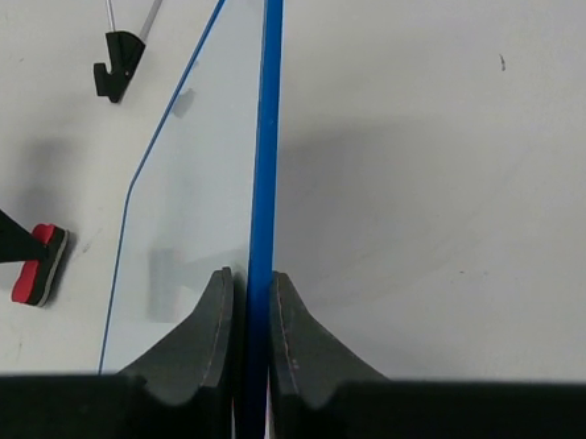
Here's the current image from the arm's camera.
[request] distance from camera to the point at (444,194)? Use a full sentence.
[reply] The depth at the point at (444,194) is 331 mm.
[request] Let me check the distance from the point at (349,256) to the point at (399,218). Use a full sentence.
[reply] The point at (349,256) and the point at (399,218) are 41 mm apart.
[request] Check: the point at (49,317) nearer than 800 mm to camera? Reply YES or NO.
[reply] YES.
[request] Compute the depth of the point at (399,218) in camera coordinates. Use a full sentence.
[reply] The distance between the lens and the point at (399,218) is 338 mm.
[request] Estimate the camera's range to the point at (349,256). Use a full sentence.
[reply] The depth of the point at (349,256) is 341 mm.
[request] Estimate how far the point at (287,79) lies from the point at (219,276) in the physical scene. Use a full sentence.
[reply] Going straight from the point at (219,276) to the point at (287,79) covers 316 mm.
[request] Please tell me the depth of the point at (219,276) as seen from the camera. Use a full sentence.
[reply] From the viewpoint of this photo, the point at (219,276) is 136 mm away.
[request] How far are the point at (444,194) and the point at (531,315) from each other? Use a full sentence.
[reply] The estimated distance from the point at (531,315) to the point at (444,194) is 89 mm.
